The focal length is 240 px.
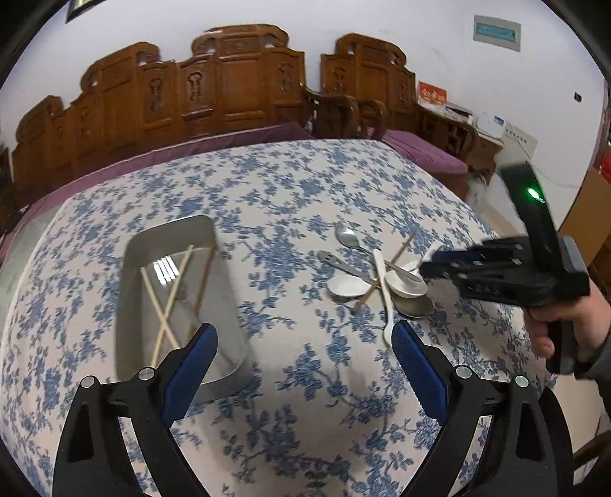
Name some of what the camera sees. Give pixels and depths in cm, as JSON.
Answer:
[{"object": "fork", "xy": [165, 269], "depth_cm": 27.2}, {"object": "grey metal tray", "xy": [125, 306], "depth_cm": 19.1}, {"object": "blue floral cloth", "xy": [290, 191], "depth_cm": 42.4}, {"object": "metal spoon", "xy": [345, 235], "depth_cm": 33.9}]

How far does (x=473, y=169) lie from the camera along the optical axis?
1.243 metres

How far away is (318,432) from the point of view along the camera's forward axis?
16.5 cm

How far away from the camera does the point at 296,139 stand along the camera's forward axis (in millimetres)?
962

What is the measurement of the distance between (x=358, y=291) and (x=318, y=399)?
0.131 metres

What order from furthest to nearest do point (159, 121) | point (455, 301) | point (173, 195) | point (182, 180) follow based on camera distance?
point (159, 121) > point (182, 180) > point (173, 195) > point (455, 301)

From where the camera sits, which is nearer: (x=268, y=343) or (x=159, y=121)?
(x=268, y=343)

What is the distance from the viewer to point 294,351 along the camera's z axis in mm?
220

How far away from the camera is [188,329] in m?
0.222

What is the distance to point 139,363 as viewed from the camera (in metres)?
0.178

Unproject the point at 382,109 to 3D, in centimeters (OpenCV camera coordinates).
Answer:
(29.2, -56.4, 71.7)

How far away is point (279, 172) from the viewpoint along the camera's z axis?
481 millimetres

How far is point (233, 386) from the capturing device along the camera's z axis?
171 mm

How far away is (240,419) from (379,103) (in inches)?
38.46

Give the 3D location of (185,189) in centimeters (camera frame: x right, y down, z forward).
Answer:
(-24.8, -14.7, 42.7)

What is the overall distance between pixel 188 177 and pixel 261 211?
0.769ft

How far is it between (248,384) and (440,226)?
0.401 m

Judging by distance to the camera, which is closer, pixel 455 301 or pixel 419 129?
pixel 455 301
